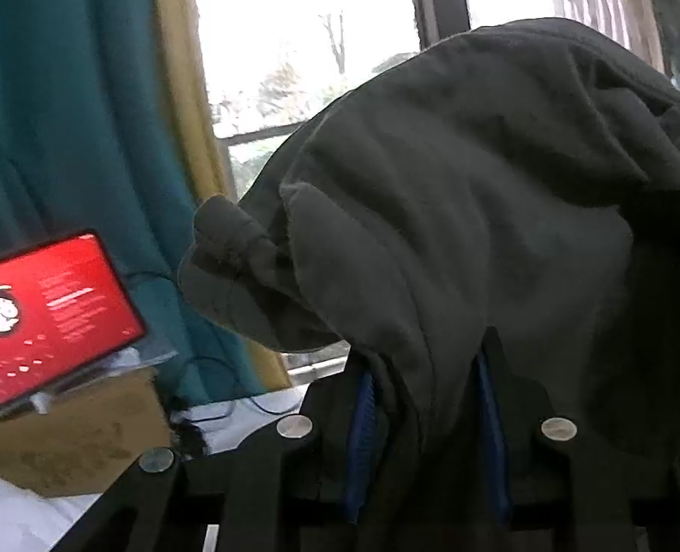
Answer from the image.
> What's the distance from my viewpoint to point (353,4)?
64.6 cm.
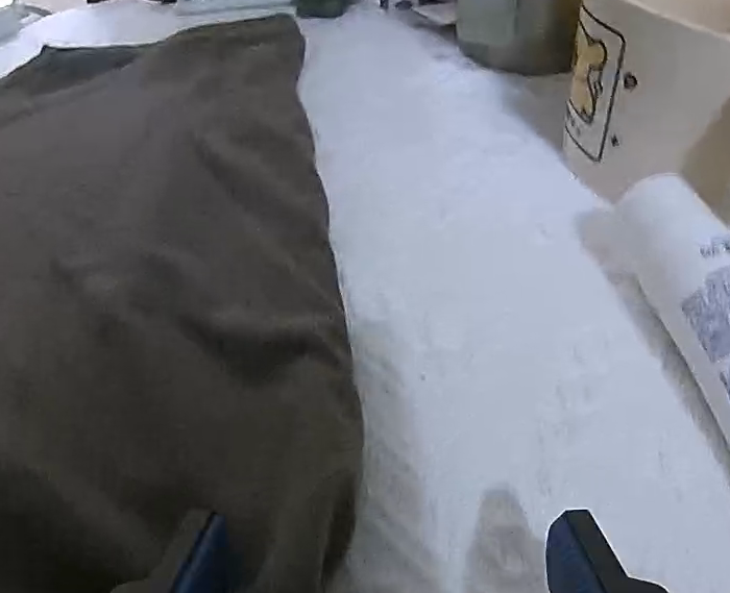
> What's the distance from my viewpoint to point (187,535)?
10.0 cm.
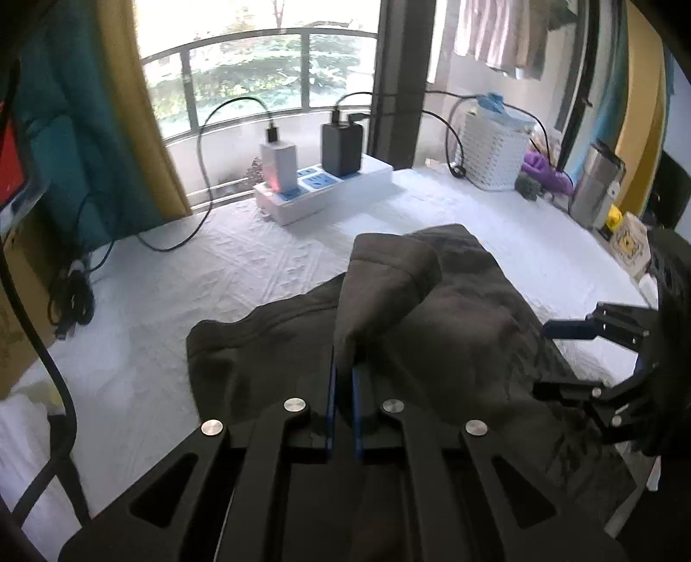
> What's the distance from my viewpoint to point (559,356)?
17.9 cm.
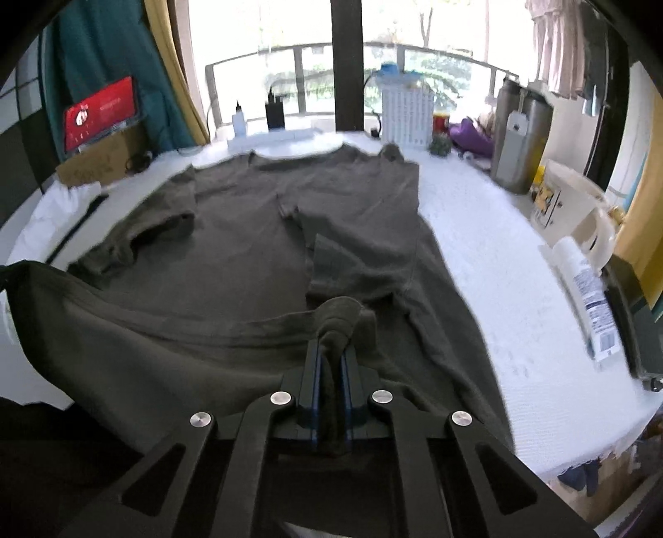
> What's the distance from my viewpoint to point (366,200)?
26.0 cm.
